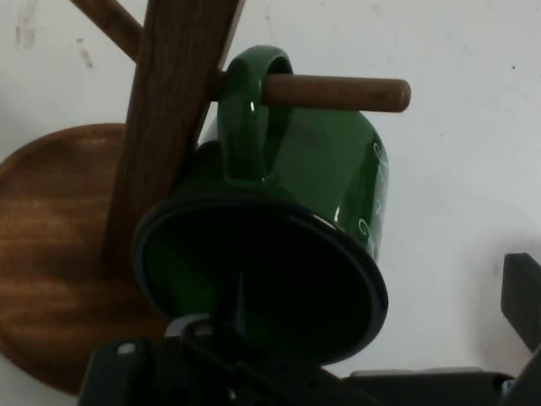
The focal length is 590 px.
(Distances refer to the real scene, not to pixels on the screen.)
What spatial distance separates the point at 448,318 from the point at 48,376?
0.733 ft

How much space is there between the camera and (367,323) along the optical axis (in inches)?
8.24

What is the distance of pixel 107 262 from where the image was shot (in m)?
0.294

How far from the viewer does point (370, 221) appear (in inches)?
8.32

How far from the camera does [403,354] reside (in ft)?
1.080

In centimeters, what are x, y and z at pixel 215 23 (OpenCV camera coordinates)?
(-1.7, -5.5, 18.1)

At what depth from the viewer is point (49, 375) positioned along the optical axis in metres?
0.257

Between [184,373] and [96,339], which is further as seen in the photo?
[96,339]

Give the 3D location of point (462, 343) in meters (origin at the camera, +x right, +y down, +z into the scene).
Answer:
(0.113, 0.082, 0.346)

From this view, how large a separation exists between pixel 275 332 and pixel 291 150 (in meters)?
0.075

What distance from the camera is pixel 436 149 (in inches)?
16.79

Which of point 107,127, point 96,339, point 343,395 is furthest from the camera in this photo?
point 107,127

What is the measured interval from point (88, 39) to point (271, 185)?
234 millimetres

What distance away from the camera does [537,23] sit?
56.7 centimetres

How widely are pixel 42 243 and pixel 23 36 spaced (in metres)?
0.143

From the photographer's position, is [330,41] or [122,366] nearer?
[122,366]

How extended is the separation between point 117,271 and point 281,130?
0.130 m

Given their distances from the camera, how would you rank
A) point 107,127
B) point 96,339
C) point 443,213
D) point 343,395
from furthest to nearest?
1. point 443,213
2. point 107,127
3. point 96,339
4. point 343,395

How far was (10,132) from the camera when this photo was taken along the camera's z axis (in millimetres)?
322

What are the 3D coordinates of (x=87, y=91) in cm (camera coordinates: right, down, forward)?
(-10.9, -6.7, 35.4)

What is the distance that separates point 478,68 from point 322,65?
0.150m

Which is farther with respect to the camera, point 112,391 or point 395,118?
point 395,118

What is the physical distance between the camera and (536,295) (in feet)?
0.527
